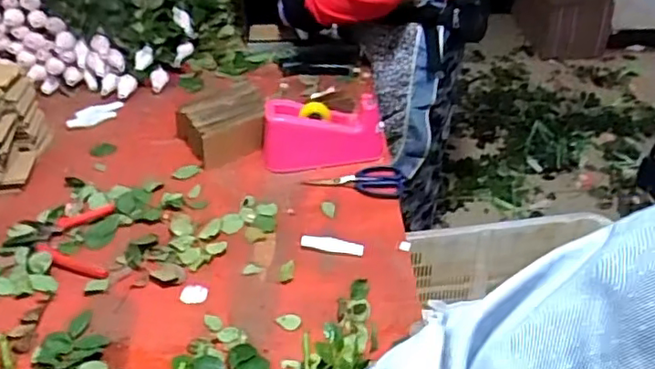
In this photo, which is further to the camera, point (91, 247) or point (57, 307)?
point (91, 247)

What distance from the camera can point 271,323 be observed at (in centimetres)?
80.6

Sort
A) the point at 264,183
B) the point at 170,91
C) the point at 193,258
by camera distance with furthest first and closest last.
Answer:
1. the point at 170,91
2. the point at 264,183
3. the point at 193,258

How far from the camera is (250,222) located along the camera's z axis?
0.969m

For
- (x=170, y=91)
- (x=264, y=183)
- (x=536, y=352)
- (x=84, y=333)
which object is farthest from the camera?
(x=170, y=91)

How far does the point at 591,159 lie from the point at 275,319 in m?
2.162

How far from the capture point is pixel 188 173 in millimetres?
1075

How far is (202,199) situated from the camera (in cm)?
101.3

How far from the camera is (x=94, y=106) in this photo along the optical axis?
1258 mm

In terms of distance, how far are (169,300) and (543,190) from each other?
6.059ft

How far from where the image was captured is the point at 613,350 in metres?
0.255

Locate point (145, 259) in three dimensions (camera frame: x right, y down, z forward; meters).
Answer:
(-0.262, 0.109, 0.904)

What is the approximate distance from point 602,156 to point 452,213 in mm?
823

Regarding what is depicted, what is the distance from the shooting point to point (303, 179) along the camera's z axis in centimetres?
105.8

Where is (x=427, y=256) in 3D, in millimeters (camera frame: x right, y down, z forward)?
(270, 193, 1656)

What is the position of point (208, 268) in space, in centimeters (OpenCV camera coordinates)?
(-16.9, 11.9, 89.0)

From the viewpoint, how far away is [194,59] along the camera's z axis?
4.544 feet

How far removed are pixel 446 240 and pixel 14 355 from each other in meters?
1.098

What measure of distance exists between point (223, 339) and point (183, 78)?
71.7 centimetres

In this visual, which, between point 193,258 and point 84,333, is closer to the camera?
point 84,333

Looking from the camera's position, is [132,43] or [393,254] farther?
[132,43]

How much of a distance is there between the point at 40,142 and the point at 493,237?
43.95 inches

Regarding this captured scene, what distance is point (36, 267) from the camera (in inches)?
35.12
